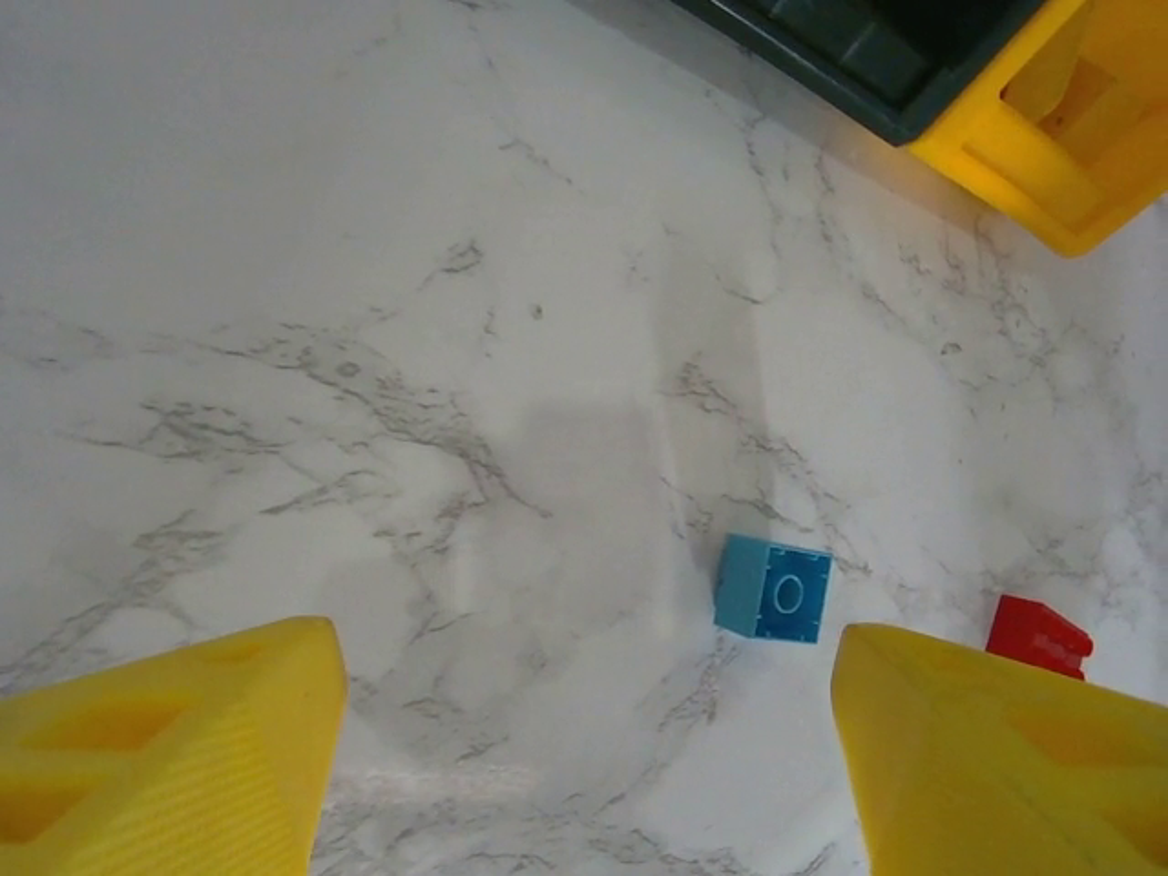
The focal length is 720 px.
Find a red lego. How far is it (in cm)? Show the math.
Position in the image: (1037, 637)
Opposite edges: (994, 621), (1092, 650)
Span in pixels = √((1092 − 994)² + (650 − 621)²) = 102 px
Actual span ≈ 4.9 cm
Distance = focal length × actual span ÷ span in pixels = 720 × 4.9 ÷ 102 = 34.6 cm
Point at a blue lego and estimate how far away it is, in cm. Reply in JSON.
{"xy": [774, 590], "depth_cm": 23.5}
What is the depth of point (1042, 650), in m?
0.32
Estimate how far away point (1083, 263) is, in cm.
36.6
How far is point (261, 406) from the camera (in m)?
0.17
